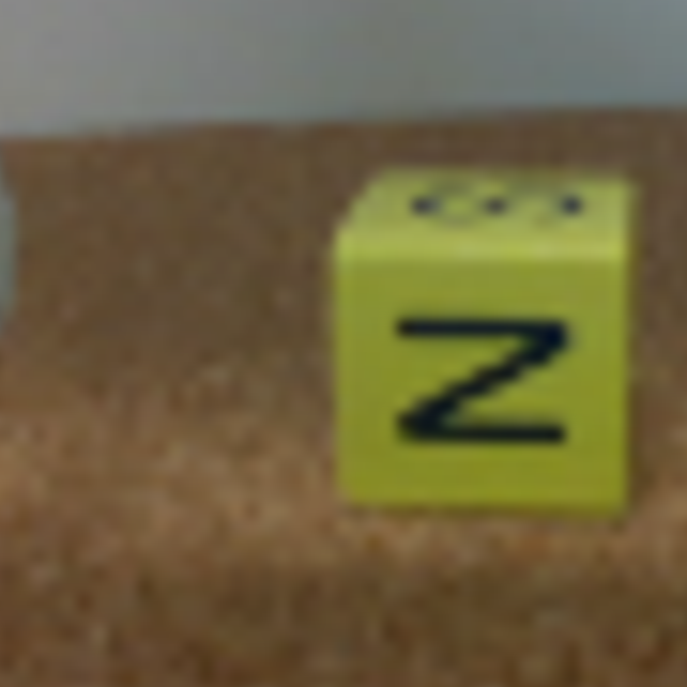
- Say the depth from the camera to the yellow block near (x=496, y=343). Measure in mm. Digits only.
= 188
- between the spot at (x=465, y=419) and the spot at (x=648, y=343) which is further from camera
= spot at (x=648, y=343)
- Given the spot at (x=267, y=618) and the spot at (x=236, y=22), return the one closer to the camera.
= spot at (x=267, y=618)
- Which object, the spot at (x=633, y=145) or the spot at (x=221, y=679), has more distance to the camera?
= spot at (x=633, y=145)
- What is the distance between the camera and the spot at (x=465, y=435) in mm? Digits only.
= 193
